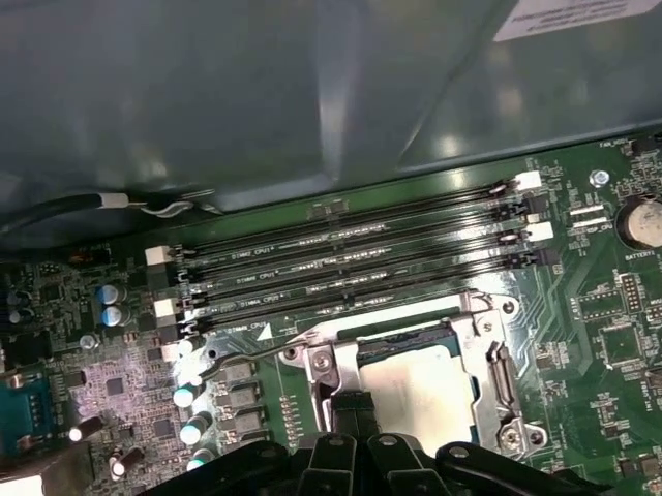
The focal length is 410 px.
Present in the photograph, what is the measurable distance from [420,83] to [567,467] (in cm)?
17.1

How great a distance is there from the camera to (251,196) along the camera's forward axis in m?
0.17

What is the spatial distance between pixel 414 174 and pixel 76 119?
128 millimetres

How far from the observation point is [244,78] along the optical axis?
0.07 m

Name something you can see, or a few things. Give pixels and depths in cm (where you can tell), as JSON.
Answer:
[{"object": "cpu", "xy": [429, 388], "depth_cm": 16.5}, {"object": "thin wire locking lever", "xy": [242, 357]}]

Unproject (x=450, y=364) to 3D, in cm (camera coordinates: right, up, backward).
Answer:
(4.9, -4.5, -16.4)

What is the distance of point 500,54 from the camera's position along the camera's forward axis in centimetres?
8.1

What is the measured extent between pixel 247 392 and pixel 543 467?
0.420ft

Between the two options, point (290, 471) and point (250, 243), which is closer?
point (290, 471)

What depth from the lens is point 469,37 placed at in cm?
7.2

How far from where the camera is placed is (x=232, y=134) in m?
0.10

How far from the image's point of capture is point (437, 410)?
165 millimetres

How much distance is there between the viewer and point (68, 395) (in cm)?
17.0

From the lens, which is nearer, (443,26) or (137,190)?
(443,26)

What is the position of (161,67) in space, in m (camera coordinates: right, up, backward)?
(-0.028, 0.031, -0.068)

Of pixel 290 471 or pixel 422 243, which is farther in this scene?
pixel 422 243

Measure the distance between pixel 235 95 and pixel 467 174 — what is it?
4.79 inches

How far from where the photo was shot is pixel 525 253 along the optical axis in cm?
16.6
